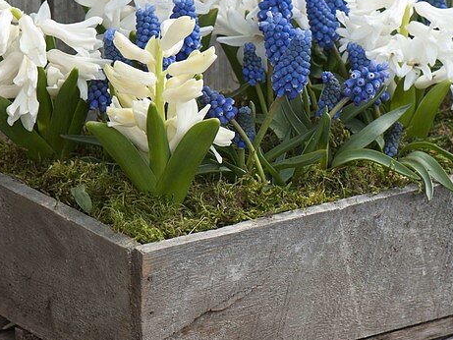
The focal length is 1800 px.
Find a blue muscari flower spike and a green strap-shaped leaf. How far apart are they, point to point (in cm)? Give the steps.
Blue muscari flower spike: at (292, 66), depth ≈ 120.8 cm
Green strap-shaped leaf: at (187, 159), depth ≈ 117.7 cm
Offset across the image ≈ 9.4 cm
Depth offset = 120.8 − 117.7 = 3.1 cm
Distance = √(offset across the image² + depth offset²) = √(9.4² + 3.1²) = 9.9 cm
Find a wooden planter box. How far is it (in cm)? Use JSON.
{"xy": [279, 276], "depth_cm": 122.2}
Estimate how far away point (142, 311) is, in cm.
116.8
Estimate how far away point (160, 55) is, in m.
1.159
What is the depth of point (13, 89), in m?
1.227
